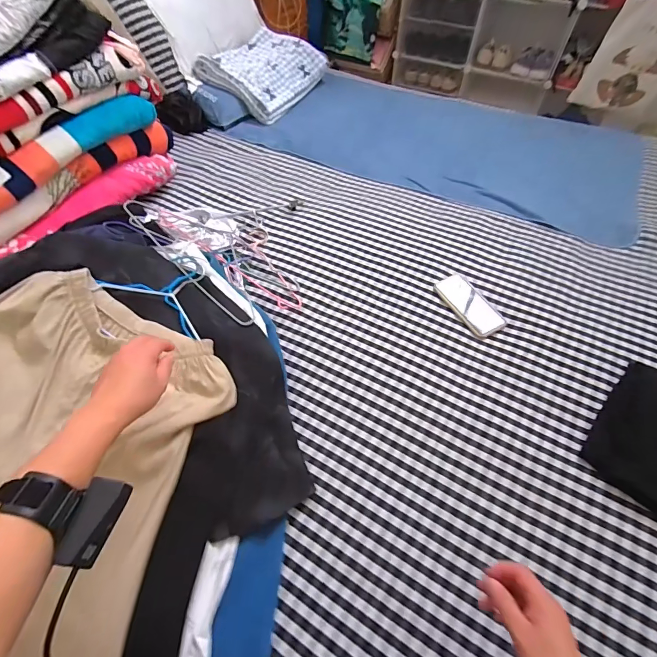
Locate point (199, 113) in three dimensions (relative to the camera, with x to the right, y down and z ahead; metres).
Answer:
(-0.437, -0.726, 1.238)

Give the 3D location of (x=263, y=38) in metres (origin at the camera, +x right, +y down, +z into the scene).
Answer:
(-0.258, -1.151, 1.454)

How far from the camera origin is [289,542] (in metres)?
0.579

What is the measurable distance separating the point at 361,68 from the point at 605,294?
1819 millimetres

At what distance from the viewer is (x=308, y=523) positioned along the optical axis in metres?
0.594

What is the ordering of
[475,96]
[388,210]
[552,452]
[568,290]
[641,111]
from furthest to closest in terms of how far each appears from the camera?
[475,96] → [641,111] → [388,210] → [568,290] → [552,452]

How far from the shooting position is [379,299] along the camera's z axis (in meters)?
0.847

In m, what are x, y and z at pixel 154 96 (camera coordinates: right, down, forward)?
(-0.476, -0.632, 1.000)

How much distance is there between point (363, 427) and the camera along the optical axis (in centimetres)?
68.0

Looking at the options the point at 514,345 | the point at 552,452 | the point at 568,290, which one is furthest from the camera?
the point at 568,290

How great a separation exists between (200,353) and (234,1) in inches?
59.51

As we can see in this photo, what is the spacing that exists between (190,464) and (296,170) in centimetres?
93.0

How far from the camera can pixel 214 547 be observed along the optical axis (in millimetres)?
525

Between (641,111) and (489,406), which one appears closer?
(489,406)

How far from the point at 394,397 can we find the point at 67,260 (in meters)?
0.643

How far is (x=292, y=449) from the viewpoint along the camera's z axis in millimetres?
645

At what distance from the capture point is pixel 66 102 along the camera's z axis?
82.4 centimetres

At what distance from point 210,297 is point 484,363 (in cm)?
55.5

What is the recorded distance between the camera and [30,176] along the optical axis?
80.9cm

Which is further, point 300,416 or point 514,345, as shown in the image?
point 514,345

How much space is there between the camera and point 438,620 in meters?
0.513

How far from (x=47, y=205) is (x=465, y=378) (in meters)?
1.025

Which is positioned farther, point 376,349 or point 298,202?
point 298,202
